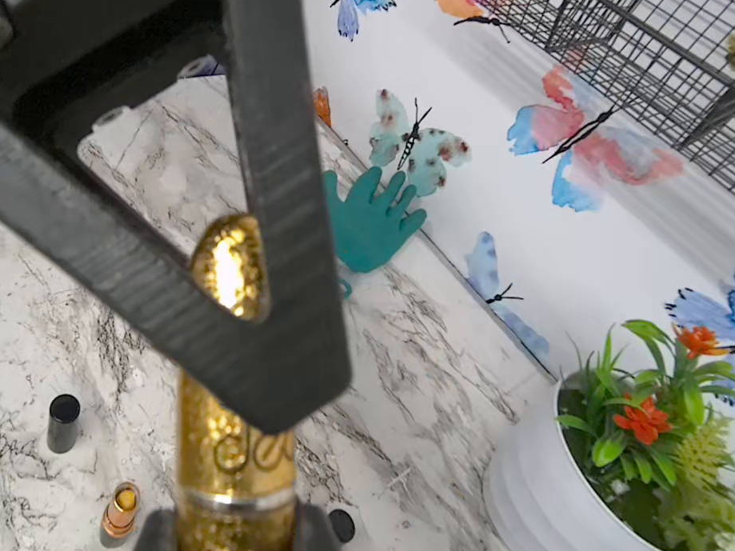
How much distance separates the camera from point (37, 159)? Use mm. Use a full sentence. Measured from the camera, point (37, 159) is 54 millimetres away.
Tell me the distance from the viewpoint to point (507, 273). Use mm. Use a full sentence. Along the camera's viewing axis, point (507, 273) is 684 millimetres out.
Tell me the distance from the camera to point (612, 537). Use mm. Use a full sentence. Point (612, 537) has a depth from the camera of 411 millimetres.
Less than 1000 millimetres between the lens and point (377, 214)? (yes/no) yes
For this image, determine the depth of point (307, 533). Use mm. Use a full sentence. The scene depth at point (307, 533) is 88 millimetres.
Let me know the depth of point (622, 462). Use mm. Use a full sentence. Looking through the camera, point (622, 462) is about 406 millimetres away.
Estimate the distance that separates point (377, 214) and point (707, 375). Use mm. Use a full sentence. Taking depth into account, point (377, 214) and point (707, 375) are 346 millimetres apart.
